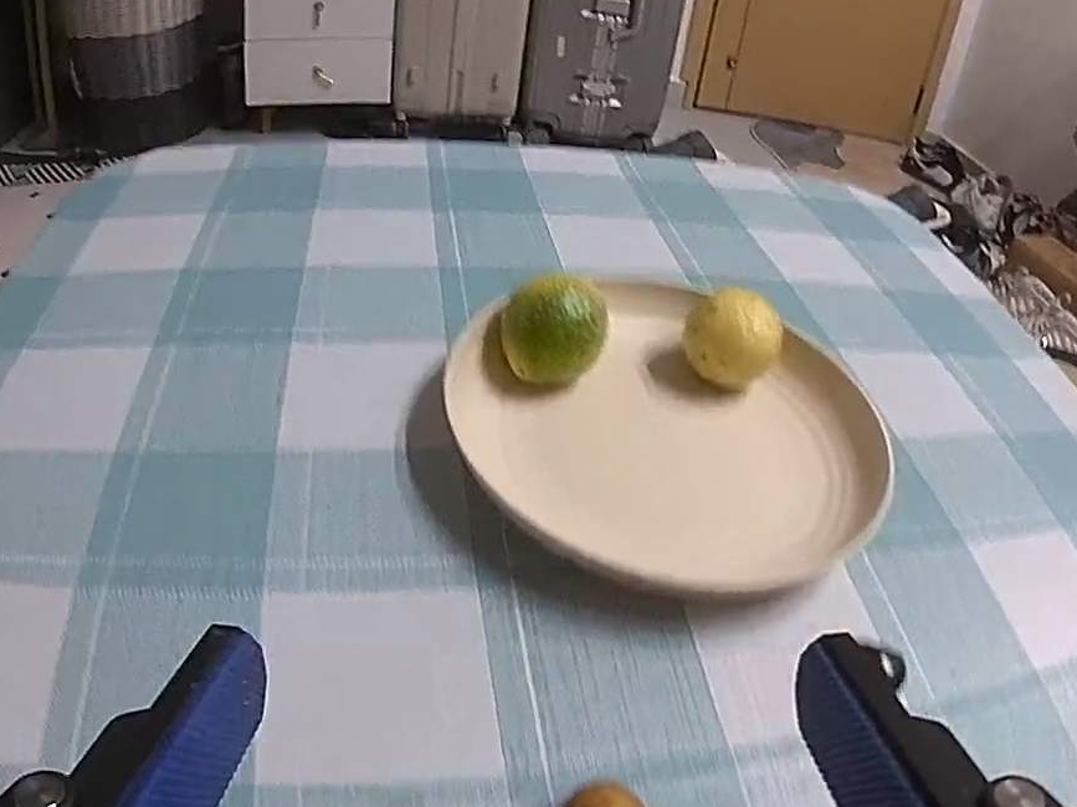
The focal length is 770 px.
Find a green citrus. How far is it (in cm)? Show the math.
Location: (553, 319)
Edges: (553, 275), (553, 385)
Size in the image = 385 - 275 = 110 px
Real size ≈ 5.4 cm
Distance from the camera = focal length · real size / size in the image = 770 · 5.4 / 110 = 37.8 cm
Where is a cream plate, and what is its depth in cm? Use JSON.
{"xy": [671, 482], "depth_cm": 35.1}
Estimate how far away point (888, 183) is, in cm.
211.5
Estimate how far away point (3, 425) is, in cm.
32.4
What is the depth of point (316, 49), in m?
1.634
